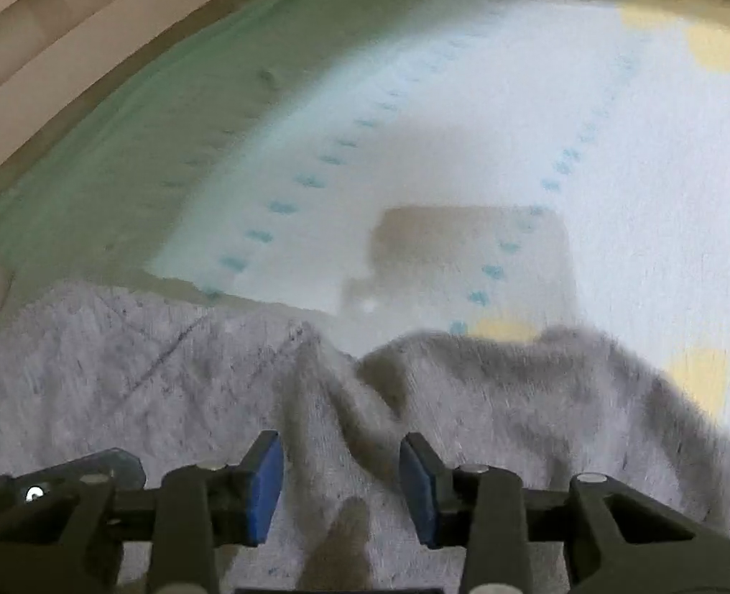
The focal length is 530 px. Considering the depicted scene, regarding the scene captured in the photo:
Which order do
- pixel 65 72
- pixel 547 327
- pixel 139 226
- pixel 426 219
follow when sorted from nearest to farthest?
pixel 547 327
pixel 426 219
pixel 139 226
pixel 65 72

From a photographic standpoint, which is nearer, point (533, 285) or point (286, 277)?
point (533, 285)

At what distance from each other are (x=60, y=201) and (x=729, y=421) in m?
0.62

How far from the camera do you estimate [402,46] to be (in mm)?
491

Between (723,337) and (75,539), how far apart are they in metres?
0.27

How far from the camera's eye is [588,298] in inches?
10.27

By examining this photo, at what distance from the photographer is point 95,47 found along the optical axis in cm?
55.2

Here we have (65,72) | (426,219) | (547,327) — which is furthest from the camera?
(65,72)

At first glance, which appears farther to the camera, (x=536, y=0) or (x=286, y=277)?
(x=536, y=0)

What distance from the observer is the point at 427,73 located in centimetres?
44.4

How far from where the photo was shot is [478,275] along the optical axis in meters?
0.29

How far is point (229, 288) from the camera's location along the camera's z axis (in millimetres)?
351

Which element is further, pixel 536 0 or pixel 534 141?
pixel 536 0

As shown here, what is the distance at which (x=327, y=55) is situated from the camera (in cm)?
52.5

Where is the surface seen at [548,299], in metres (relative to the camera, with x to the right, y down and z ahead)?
(0.096, 0.001, 0.268)

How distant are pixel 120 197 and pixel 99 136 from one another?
0.581ft

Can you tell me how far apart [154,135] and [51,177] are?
159 millimetres

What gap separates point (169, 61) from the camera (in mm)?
647

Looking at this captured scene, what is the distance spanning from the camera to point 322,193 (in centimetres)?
38.0

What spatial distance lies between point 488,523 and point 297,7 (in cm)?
72.9

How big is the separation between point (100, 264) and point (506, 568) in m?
0.44

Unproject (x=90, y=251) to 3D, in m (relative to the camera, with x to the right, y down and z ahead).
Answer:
(-0.249, -0.044, 0.441)

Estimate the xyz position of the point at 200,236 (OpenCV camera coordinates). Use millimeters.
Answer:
(-126, -47, 397)
